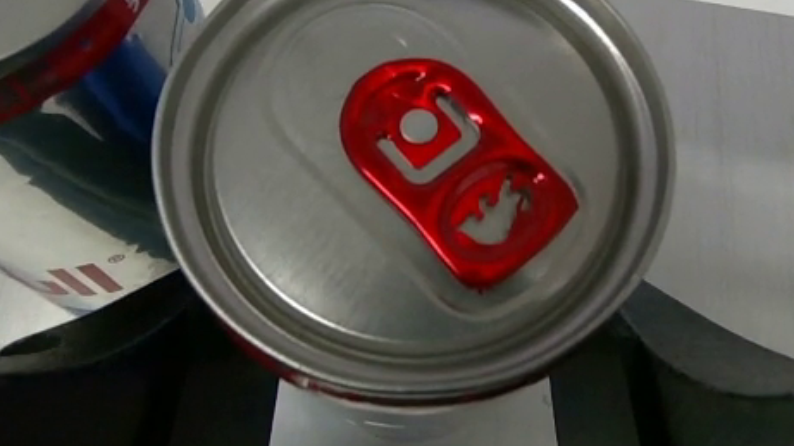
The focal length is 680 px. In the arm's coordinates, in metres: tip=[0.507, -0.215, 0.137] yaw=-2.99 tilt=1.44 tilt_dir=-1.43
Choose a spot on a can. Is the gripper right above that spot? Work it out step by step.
Can: at (417, 159)
Where the gripper would land: (422, 225)
Error right in the picture ≈ -0.003 m
Error up in the picture ≈ -0.020 m (as if seen from straight overhead; perspective puts the point's pixel above the landing spot)
Picture right, in the arm's axes = (cos(yaw), sin(yaw)) = (cos(-2.99), sin(-2.99)) = (-0.989, -0.151)
Picture up, in the arm's axes = (-sin(yaw), cos(yaw)) = (0.151, -0.989)
Move = error right × picture right + error up × picture up = -0.003 × (-0.989, -0.151) + (-0.020) × (0.151, -0.989) = (0.000, 0.020) m
New position = tip + move = (0.507, -0.215) + (0.000, 0.020) = (0.507, -0.195) m
Distance to move = √(0.000² + 0.020²) = 0.02000 m
Lined up (within 0.02 m)? 0.02000 ≥ 0.02, so no
